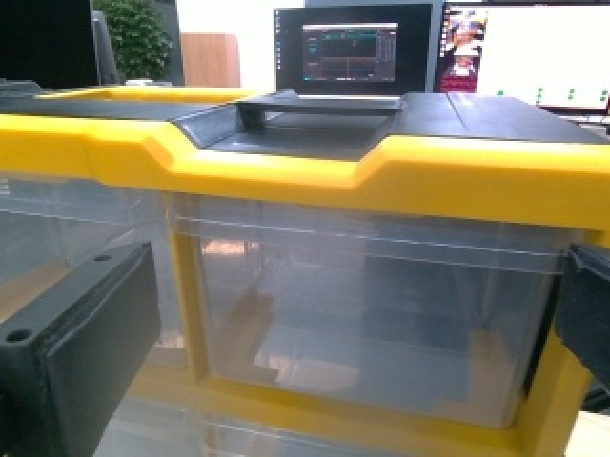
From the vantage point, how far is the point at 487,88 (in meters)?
1.476

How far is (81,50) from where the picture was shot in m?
1.152

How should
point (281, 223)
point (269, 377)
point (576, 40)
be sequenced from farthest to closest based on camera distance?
point (576, 40)
point (269, 377)
point (281, 223)

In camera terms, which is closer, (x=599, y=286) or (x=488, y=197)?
(x=599, y=286)

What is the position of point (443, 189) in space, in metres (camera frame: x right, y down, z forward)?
(0.033, -0.009, 0.099)

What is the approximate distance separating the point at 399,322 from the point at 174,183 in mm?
82

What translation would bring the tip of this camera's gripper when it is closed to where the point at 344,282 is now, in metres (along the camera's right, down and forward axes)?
(0.000, 0.011, 0.021)

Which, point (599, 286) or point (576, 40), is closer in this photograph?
point (599, 286)

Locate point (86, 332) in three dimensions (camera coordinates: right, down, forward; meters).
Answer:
(-0.035, 0.017, 0.067)

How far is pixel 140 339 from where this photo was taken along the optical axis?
0.278 ft

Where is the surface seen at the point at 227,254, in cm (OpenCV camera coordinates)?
(-2.5, 0.9, 13.9)

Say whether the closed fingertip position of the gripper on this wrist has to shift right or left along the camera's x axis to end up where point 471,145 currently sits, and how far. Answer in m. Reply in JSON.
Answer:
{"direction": "right", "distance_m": 0.028}

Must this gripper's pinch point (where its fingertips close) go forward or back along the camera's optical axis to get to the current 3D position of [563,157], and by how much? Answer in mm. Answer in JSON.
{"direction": "back", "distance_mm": 19}

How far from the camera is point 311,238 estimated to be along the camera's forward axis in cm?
11.5

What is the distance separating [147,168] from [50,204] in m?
0.041

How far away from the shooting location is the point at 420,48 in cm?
148.0

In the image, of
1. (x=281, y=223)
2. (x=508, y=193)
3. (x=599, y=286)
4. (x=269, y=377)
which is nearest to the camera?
(x=599, y=286)

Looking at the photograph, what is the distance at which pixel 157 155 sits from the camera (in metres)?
0.117

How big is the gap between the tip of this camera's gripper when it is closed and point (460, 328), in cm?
4.7

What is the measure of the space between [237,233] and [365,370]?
0.068 meters

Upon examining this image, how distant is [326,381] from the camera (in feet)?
0.496

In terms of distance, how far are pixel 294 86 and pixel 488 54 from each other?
0.709 metres

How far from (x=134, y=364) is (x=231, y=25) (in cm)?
349.3

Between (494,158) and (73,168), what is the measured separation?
12.1 cm

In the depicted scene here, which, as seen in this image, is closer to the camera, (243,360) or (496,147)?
(496,147)

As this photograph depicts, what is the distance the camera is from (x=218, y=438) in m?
0.170

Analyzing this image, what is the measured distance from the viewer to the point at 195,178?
116 millimetres
